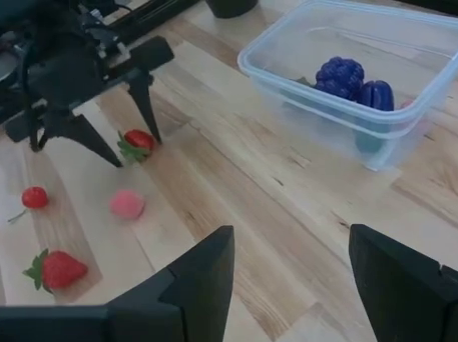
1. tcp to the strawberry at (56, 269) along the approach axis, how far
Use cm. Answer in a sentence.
The approach depth from the fingertips to the strawberry at (56, 269) is about 14.7 centimetres.
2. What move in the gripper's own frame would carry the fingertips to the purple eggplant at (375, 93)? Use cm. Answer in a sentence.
In gripper coordinates, the offset from the fingertips to the purple eggplant at (375, 93) is 9.1 centimetres to the right, 2.7 centimetres up and 20.7 centimetres forward.
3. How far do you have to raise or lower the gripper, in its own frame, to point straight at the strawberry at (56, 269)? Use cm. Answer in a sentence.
From the hand camera's perspective, the strawberry at (56, 269) is offset from the gripper centerline by 12.0 centimetres down.
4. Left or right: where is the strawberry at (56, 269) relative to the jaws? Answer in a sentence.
Compared with the jaws, the strawberry at (56, 269) is off to the left.
